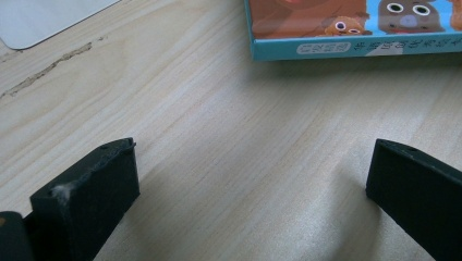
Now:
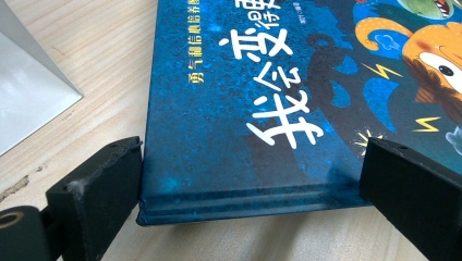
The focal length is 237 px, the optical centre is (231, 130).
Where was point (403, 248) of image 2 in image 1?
out of view
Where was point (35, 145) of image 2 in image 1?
[99, 21]
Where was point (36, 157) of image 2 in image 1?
[99, 29]
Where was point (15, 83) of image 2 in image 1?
out of view
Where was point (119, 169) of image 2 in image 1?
on the gripper
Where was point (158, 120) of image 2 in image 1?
out of view
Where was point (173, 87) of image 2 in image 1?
out of view
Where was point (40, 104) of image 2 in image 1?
out of view
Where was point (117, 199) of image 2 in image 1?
on the gripper
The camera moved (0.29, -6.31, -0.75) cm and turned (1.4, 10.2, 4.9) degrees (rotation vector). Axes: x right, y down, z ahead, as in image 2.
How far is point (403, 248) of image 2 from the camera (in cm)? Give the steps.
Same point in image 1: out of view, so can't triangulate
Estimated depth ≈ 13.1 cm
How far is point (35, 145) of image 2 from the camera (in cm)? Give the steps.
Same point in image 1: (99, 21)
Lens distortion: small
Corrected for the turn = (99, 21) rotated by (-1.4, -10.2, -4.9) degrees = (29, 29)
Disparity in y = 29 − 145 = -116 px
Pixels from centre = 29 − 130 = -101 px
Depth = (focal length × move down − pixels from centre × move ahead) / disparity = (237 × (-6.31) − (-101) × (-0.75)) / (-116) = (-1495.47 − 75.75) / (-116) = -1571.22 / (-116) = 13.5 cm
